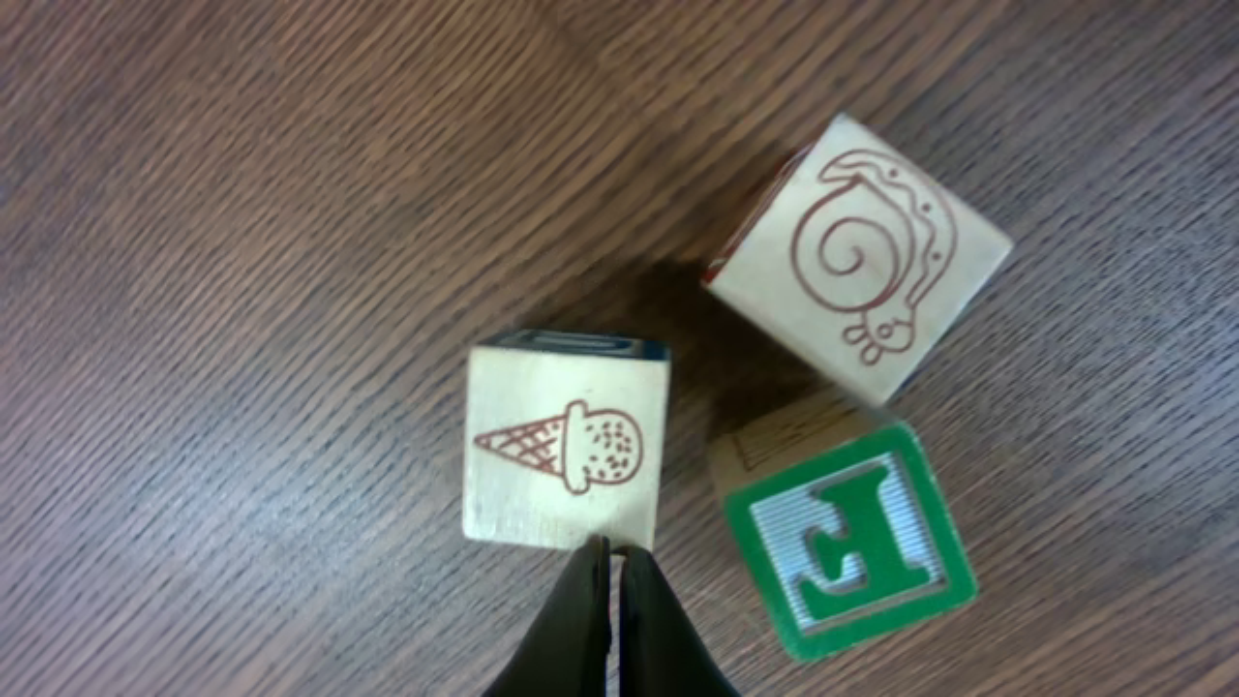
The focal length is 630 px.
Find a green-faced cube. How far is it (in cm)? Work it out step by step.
Pixel: (841, 523)
Opposite edges: (757, 585), (945, 506)
Size in the image = √((945 − 757)² + (585 − 506)²) = 204 px
Physical size ≈ 2.9 cm
Distance from the camera = focal length × physical size / size in the image = 630 × 2.9 / 204 = 9.0 cm
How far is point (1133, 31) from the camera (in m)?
0.107
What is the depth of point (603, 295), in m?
0.120
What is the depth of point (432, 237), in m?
0.121
